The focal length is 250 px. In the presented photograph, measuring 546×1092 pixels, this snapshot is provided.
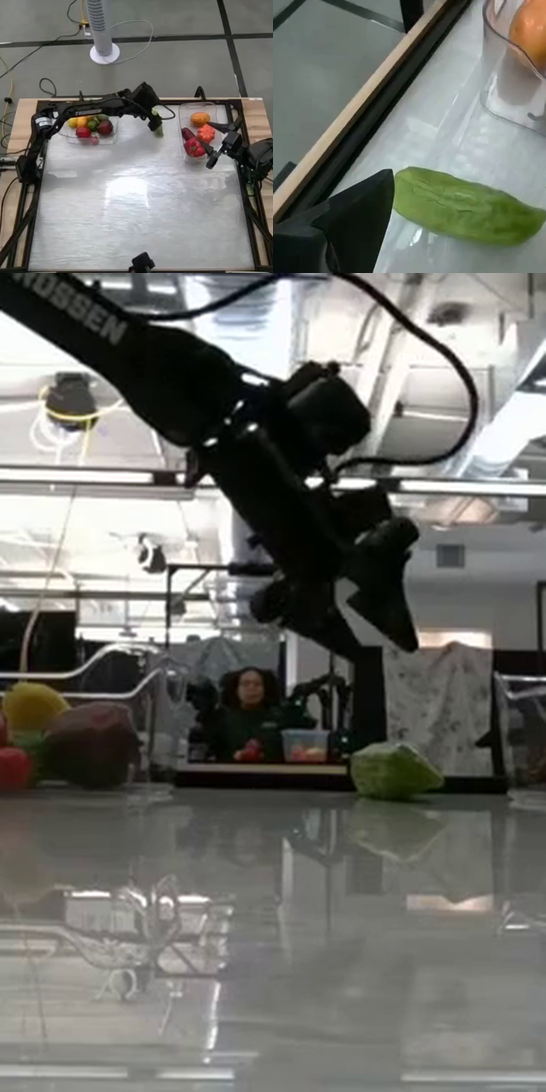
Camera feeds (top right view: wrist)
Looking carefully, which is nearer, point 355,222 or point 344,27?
point 355,222

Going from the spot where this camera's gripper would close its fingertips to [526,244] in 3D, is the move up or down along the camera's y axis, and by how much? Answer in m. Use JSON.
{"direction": "down", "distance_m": 0.069}

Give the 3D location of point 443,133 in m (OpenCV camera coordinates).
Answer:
(0.034, -0.003, 0.237)

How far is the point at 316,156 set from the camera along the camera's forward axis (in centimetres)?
22.9

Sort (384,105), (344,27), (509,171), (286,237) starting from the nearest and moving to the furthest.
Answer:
(286,237) < (509,171) < (384,105) < (344,27)

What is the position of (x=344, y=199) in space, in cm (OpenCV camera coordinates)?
(-2.0, 2.0, 8.0)

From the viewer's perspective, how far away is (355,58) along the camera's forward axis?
1395mm

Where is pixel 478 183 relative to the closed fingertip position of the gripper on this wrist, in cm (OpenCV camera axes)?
(2.3, 1.5, 6.9)

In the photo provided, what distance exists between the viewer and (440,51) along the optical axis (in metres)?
0.274

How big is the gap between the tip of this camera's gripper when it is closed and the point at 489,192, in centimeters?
7.2

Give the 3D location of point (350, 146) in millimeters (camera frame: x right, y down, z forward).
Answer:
(-52, 9, 233)

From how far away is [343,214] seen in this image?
0.231 ft

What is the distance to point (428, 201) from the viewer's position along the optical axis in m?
0.178

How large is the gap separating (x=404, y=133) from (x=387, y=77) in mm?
59

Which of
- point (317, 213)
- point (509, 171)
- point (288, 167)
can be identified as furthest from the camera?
point (288, 167)

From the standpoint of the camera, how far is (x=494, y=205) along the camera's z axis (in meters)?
0.165

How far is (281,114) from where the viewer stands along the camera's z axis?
4.365ft

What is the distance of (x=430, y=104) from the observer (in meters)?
0.251

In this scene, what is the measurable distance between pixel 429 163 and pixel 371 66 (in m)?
1.218

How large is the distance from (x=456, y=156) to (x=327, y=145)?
0.116 metres

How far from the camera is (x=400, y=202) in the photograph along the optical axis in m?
0.188

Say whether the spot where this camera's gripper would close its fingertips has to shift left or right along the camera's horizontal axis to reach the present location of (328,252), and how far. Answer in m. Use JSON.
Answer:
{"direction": "left", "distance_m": 0.047}

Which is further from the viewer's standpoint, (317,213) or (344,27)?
(344,27)

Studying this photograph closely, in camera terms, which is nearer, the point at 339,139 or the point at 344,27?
the point at 339,139

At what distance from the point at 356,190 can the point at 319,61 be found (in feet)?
4.848

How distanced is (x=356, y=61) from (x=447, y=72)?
1.221m

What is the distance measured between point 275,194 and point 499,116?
0.212 meters
